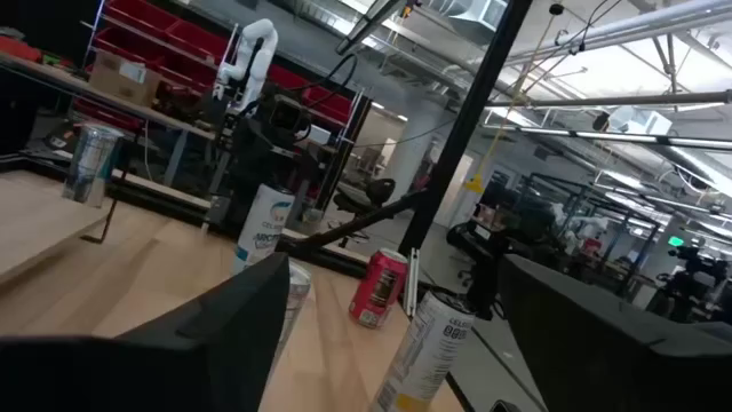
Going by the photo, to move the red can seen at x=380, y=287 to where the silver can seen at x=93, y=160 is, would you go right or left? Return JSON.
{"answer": "left"}

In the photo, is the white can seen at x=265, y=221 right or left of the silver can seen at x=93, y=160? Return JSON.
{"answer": "right"}

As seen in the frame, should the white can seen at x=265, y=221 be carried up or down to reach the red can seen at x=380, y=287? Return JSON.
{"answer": "down"}

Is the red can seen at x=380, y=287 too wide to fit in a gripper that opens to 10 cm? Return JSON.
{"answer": false}

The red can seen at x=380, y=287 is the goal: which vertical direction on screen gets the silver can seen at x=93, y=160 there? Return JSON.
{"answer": "down"}

